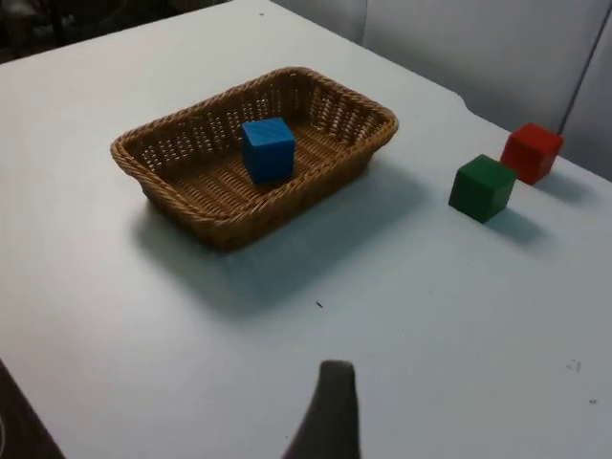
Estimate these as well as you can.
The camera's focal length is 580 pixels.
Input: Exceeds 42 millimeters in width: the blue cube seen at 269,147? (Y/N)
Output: Y.
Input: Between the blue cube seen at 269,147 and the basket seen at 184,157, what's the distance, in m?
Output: Roughly 0.113 meters.
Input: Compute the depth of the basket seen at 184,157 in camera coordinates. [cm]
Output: Roughly 69.1 centimeters.
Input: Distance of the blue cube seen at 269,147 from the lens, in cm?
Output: Roughly 64.5 centimeters.
